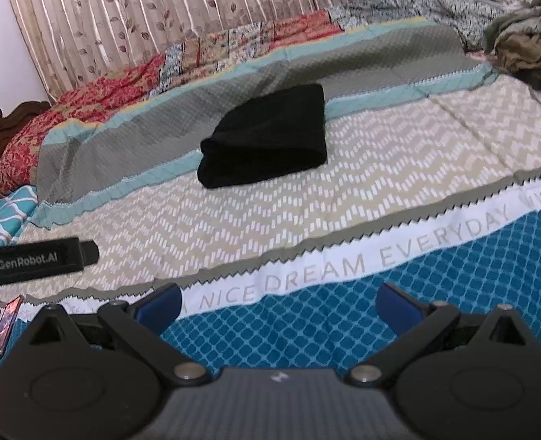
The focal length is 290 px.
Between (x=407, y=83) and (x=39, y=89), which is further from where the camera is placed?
(x=39, y=89)

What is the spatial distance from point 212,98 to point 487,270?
28.22 inches

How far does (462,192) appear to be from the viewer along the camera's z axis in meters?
0.269

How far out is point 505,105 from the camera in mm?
351

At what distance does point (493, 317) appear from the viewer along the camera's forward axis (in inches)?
2.61

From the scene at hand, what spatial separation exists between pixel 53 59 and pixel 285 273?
5.765ft

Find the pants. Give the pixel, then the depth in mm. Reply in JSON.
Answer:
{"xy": [266, 137], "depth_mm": 440}

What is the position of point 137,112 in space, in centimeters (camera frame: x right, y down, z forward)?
(-40.7, -32.4, 80.8)

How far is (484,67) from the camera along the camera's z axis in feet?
1.493

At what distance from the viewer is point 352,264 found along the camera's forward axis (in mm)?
270

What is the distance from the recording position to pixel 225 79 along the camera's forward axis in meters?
0.725

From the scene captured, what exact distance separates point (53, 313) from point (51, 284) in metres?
0.523

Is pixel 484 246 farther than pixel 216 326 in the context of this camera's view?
No

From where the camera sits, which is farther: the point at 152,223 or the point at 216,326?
the point at 152,223

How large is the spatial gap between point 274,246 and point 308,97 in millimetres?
324

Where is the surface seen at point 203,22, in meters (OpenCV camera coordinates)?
(-0.326, -0.928, 1.167)

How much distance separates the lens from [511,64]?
1.195 ft

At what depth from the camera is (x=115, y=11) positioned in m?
1.062
